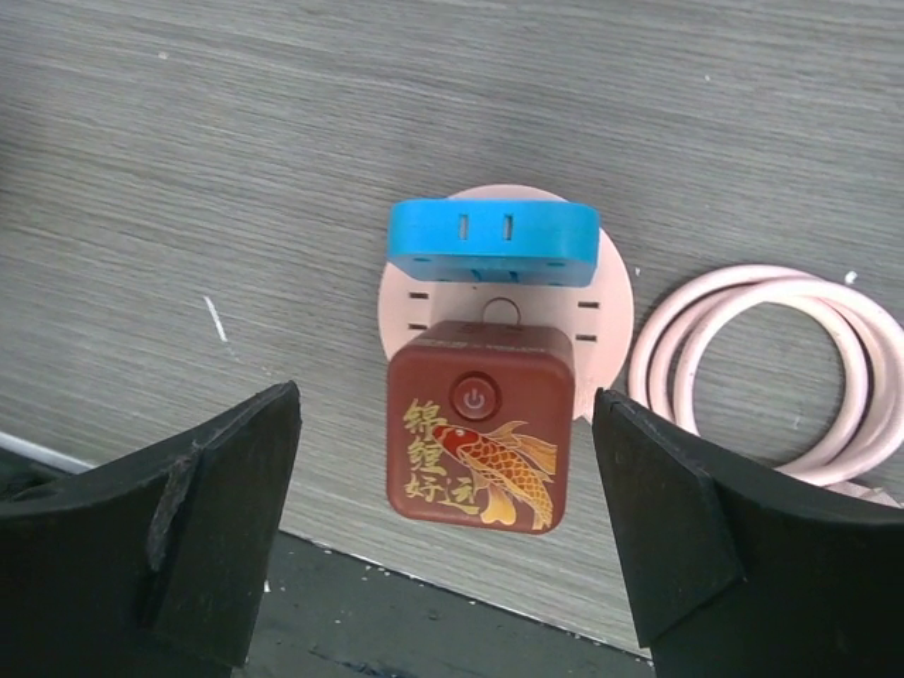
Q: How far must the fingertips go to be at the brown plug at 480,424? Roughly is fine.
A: 2 cm
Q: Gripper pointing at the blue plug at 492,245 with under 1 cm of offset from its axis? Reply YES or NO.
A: NO
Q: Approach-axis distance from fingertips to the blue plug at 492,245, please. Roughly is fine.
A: 4 cm
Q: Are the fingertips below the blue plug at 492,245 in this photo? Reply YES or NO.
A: YES
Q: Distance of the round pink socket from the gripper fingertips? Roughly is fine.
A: 9 cm
